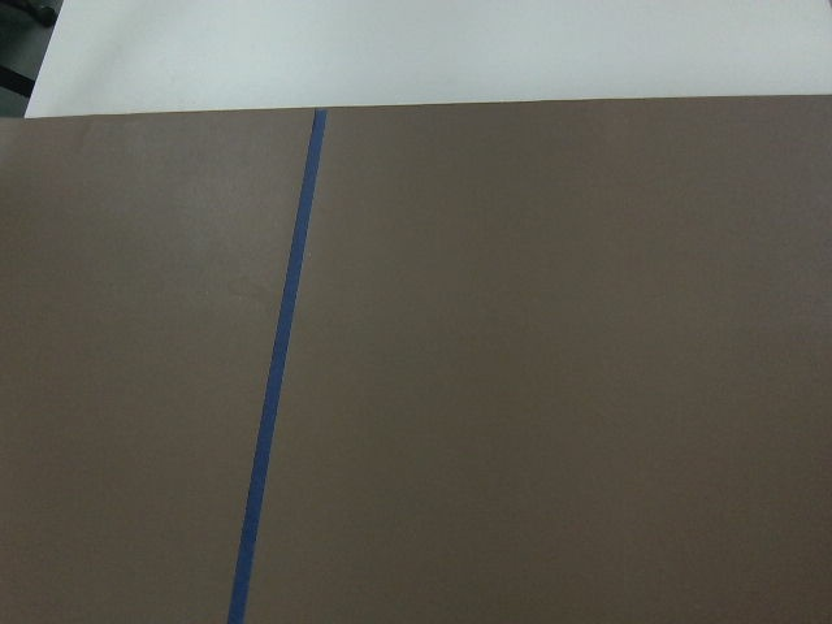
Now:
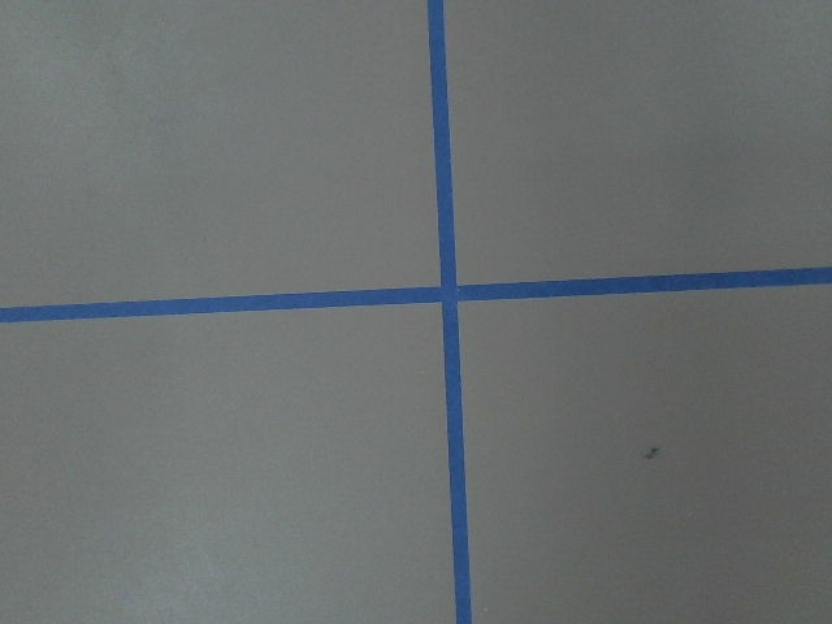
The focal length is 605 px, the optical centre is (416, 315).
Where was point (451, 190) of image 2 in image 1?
[251, 579]
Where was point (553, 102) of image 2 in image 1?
[364, 505]
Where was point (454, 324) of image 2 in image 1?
out of view
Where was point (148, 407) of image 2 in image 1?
out of view
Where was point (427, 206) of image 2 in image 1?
[224, 591]
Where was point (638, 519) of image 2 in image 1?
out of view
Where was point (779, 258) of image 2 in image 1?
out of view
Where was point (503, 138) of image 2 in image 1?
[311, 534]
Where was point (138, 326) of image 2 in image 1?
out of view
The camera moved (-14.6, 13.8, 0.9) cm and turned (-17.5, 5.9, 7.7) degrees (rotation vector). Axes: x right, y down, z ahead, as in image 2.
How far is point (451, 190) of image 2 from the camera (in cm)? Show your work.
Same point in image 1: (251, 579)
Lens distortion: small
Corrected for the turn = (251, 579) rotated by (17.5, -5.9, -7.7) degrees = (222, 406)
Disparity in x = 222 − 451 = -229 px
Pixels from centre = 222 − 416 = -194 px
Depth = (focal length × move right − pixels from centre × move ahead) / disparity = (605 × (-14.6) − (-194) × 0.9) / (-229) = (-8833 − (-174.6)) / (-229) = -8658.4 / (-229) = 37.8 cm
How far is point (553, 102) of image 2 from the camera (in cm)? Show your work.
Same point in image 1: (364, 505)
Lens distortion: small
Corrected for the turn = (364, 505) rotated by (17.5, -5.9, -7.7) degrees = (317, 325)
Disparity in x = 317 − 553 = -236 px
Pixels from centre = 317 − 416 = -99 px
Depth = (focal length × move right − pixels from centre × move ahead) / disparity = (605 × (-14.6) − (-99) × 0.9) / (-236) = (-8833 − (-89.1)) / (-236) = -8743.9 / (-236) = 37.1 cm
